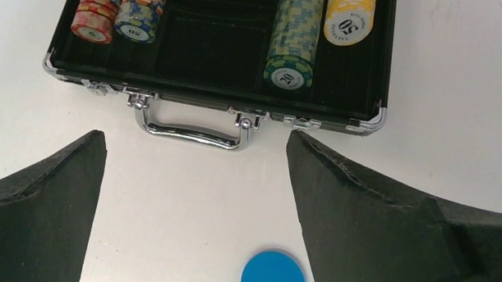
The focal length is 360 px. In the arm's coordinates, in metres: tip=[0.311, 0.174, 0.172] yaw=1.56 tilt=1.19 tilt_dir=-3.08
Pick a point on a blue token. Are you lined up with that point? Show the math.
Blue token: pixel (271, 275)
Spot straight below the gripper: (233, 170)
Gap right in the image ≈ 0.029 m
Gap up in the image ≈ -0.083 m
Image right, in the arm's axes = (cos(yaw), sin(yaw)) = (cos(1.56), sin(1.56)) = (0.011, 1.000)
Image up, in the arm's axes = (-sin(yaw), cos(yaw)) = (-1.000, 0.011)
Move = gap right × image right + gap up × image up = 0.029 × (0.011, 1.000) + (-0.083) × (-1.000, 0.011) = (0.083, 0.028) m
Goal = tip + move = (0.311, 0.174) + (0.083, 0.028) = (0.394, 0.202) m
Distance to move = √(0.083² + 0.028²) = 0.088 m
Lined up (within 0.02 m)? 0.088 ≥ 0.02, so no
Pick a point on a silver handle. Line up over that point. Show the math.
Silver handle: pixel (206, 137)
Spot straight below the gripper: (233, 170)
Gap right in the image ≈ -0.021 m
Gap up in the image ≈ 0.029 m
Image right, in the arm's axes = (cos(yaw), sin(yaw)) = (cos(1.56), sin(1.56)) = (0.011, 1.000)
Image up, in the arm's axes = (-sin(yaw), cos(yaw)) = (-1.000, 0.011)
Move = gap right × image right + gap up × image up = -0.021 × (0.011, 1.000) + 0.029 × (-1.000, 0.011) = (-0.029, -0.021) m
Goal = tip + move = (0.311, 0.174) + (-0.029, -0.021) = (0.282, 0.153) m
Distance to move = √((-0.029)² + (-0.021)²) = 0.036 m
Lined up to begin with (within 0.02 m)? 0.036 ≥ 0.02, so no
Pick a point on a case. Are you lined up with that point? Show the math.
Case: pixel (199, 68)
Spot straight below the gripper: (233, 170)
Gap right in the image ≈ -0.027 m
Gap up in the image ≈ 0.093 m
Image right, in the arm's axes = (cos(yaw), sin(yaw)) = (cos(1.56), sin(1.56)) = (0.011, 1.000)
Image up, in the arm's axes = (-sin(yaw), cos(yaw)) = (-1.000, 0.011)
Move = gap right × image right + gap up × image up = -0.027 × (0.011, 1.000) + 0.093 × (-1.000, 0.011) = (-0.093, -0.026) m
Goal = tip + move = (0.311, 0.174) + (-0.093, -0.026) = (0.218, 0.148) m
Distance to move = √((-0.093)² + (-0.026)²) = 0.097 m
Lined up (within 0.02 m)? 0.097 ≥ 0.02, so no
